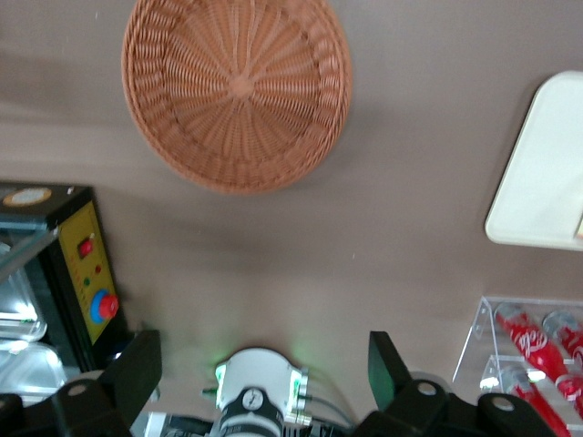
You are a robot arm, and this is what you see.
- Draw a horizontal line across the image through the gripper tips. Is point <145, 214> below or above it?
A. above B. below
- A
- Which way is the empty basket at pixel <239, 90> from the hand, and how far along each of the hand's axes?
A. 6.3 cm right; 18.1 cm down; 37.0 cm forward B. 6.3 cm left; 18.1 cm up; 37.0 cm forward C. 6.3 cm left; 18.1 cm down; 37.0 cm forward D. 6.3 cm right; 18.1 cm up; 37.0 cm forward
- B
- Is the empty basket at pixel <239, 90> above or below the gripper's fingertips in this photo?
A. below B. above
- B
